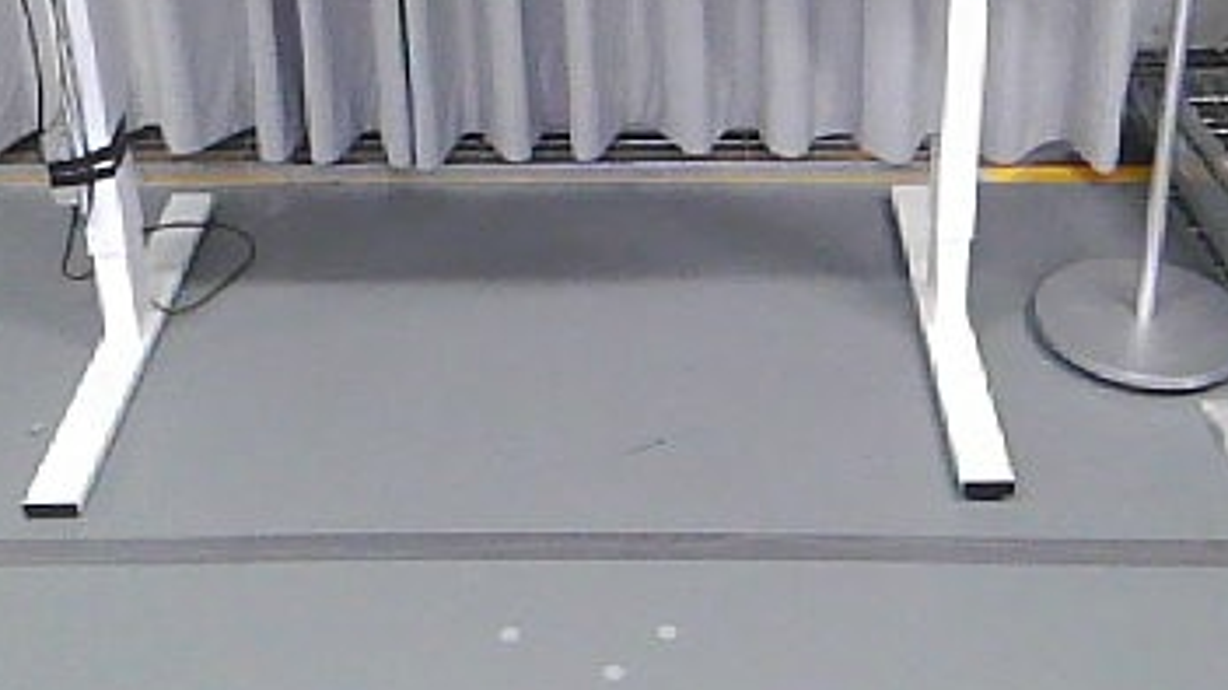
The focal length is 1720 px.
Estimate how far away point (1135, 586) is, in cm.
184.6
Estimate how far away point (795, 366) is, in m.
2.257
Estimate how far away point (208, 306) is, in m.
2.328
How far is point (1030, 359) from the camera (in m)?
2.208
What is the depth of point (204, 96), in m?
2.610
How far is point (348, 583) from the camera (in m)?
1.874
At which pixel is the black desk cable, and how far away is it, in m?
(36, 68), 2.655 m
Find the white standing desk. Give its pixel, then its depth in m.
(127, 225), 2.163 m
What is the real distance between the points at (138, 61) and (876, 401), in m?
1.259
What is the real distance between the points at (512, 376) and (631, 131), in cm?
57.2
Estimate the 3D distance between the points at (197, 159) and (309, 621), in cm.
101.1
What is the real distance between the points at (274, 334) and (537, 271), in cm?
35.3
